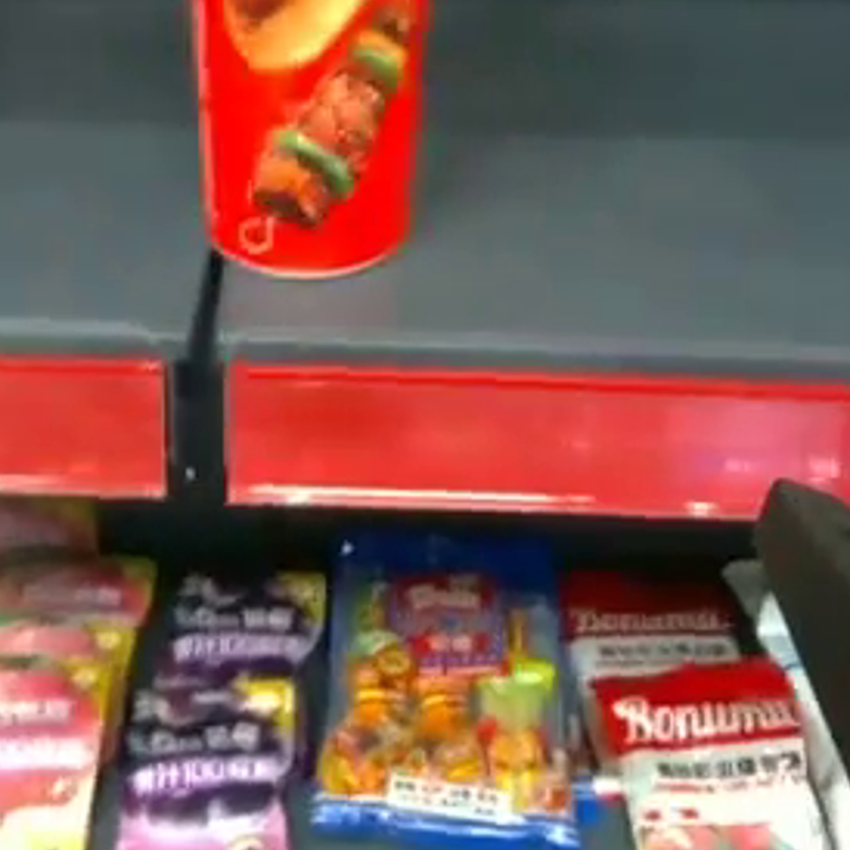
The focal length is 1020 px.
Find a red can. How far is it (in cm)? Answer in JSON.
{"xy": [308, 44], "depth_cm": 26.6}
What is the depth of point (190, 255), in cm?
32.0
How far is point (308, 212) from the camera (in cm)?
29.9
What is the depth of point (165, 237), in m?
0.33
